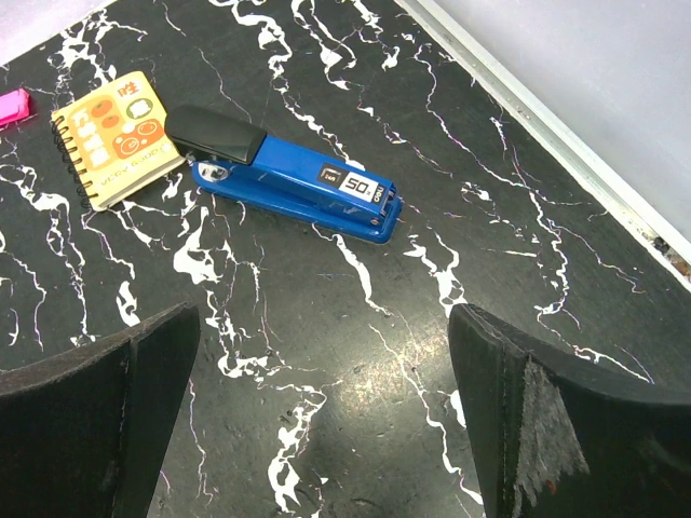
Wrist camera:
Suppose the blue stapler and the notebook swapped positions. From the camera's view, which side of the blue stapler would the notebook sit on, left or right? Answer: Right.
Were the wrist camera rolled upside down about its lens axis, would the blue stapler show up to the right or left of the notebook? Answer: Left.
